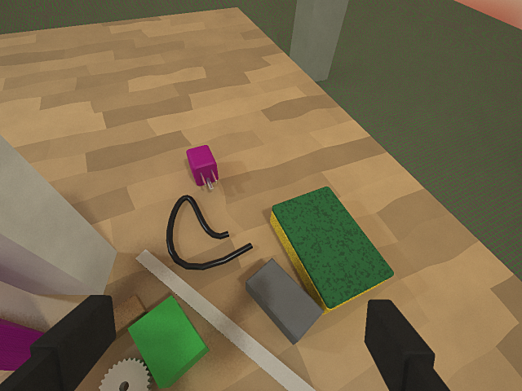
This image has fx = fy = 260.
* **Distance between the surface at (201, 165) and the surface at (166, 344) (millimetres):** 177
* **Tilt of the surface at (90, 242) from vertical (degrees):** 0
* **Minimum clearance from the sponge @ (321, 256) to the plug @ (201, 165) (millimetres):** 72
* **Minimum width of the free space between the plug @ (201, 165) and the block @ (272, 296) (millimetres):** 110
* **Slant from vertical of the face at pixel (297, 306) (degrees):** 90
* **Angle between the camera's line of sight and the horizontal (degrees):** 54
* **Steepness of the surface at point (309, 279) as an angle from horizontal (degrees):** 88
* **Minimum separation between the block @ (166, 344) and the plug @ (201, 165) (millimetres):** 122
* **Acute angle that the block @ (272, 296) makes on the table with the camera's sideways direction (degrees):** 47
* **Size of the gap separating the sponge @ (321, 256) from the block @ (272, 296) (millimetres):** 5
